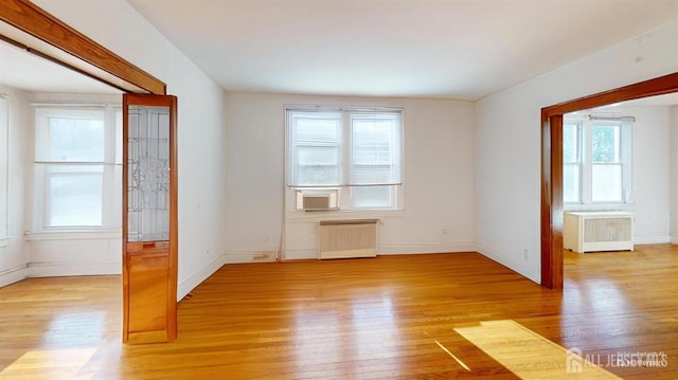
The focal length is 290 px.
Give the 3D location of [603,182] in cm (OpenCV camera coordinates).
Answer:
(511, -14, 566)

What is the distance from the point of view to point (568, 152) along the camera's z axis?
221 inches

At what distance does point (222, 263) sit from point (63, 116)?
115 inches

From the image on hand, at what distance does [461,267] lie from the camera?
4258mm

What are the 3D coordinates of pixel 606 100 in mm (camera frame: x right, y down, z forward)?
(2565, -863, 2807)

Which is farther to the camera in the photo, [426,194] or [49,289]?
[426,194]

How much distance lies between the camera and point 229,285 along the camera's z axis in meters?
3.59

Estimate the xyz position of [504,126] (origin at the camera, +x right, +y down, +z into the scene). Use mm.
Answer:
(2405, -922, 4246)

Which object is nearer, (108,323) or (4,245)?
(108,323)

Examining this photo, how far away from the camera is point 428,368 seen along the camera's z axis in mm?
2016

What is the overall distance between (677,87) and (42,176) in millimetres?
6786

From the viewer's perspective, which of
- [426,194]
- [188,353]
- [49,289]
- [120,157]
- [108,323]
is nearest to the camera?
[188,353]

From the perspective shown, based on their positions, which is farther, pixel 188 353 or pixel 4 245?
pixel 4 245

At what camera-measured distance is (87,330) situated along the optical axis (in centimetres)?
253

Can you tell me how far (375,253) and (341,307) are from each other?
1.87 m

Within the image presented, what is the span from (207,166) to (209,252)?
114 centimetres

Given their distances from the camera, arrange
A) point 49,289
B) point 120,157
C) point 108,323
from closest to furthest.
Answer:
point 108,323, point 49,289, point 120,157

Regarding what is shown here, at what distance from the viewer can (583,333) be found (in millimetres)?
2457

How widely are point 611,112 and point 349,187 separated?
17.3 ft

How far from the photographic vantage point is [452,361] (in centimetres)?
210

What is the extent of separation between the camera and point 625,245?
511 cm

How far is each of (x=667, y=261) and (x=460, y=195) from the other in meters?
3.08

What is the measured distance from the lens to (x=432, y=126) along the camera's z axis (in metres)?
4.97
